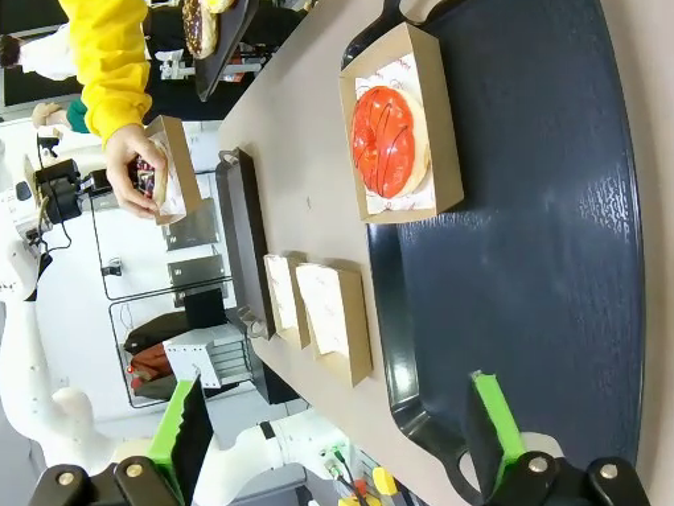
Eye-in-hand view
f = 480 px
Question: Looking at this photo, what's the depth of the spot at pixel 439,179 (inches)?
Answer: 13.1 in

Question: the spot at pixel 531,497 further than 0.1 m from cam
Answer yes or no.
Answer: no

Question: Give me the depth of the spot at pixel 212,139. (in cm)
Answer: 412.5 cm

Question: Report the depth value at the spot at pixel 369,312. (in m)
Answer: 0.548 m

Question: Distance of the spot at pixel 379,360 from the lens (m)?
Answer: 0.546 m

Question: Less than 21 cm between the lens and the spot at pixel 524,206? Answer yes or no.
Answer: no

